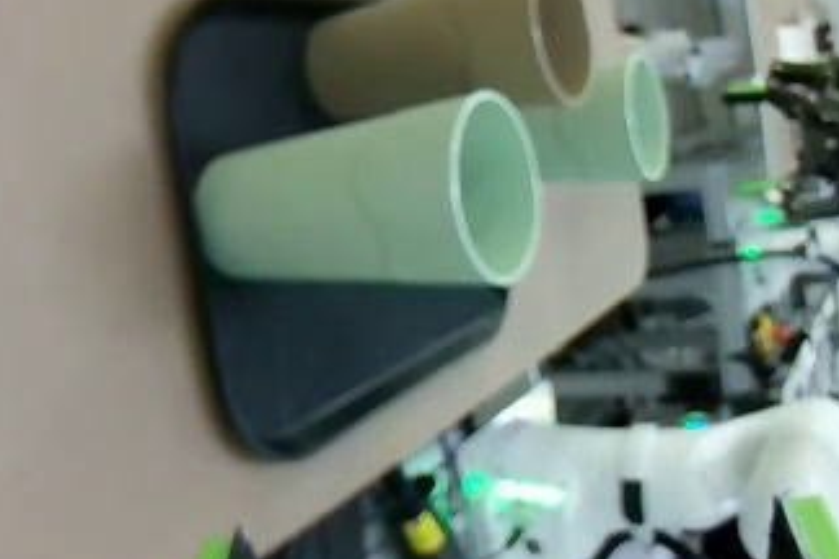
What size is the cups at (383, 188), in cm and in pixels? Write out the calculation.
True span ≈ 17.1 cm
Edge pixels: (198, 188), (539, 188)
Apparent span = 539 − 198 = 341 px
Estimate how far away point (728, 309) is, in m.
2.217
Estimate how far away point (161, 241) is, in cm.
45.5
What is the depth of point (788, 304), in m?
2.391
